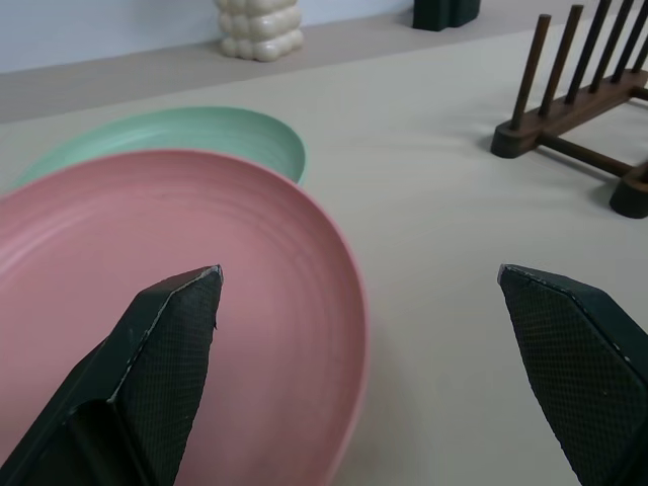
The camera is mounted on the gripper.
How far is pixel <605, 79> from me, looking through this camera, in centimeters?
Around 35.5 cm.

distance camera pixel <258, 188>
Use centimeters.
Somewhere near 19.8 cm.

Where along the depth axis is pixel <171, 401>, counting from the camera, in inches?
Maybe 2.8 in.

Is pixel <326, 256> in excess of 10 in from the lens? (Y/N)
N

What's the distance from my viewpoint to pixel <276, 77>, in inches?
Roughly 18.2 in from the viewpoint.

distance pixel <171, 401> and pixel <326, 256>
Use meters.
Roughly 0.107 m in a straight line.

